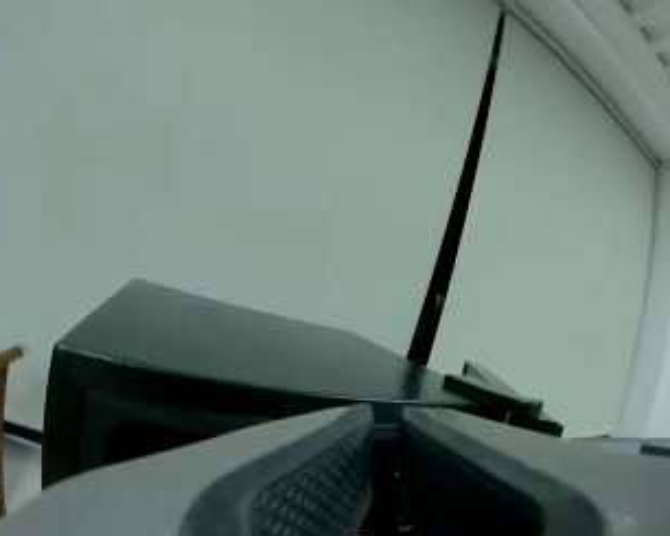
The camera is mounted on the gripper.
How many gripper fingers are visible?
Two fingers
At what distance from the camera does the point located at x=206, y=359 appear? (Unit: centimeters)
21.8
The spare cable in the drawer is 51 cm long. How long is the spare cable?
51 cm
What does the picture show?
A gripper's two textured fingers point toward a dark, boxy object in front of a pale wall with a thin black strip running up it.
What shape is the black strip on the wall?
It is long, thin and nearly straight.
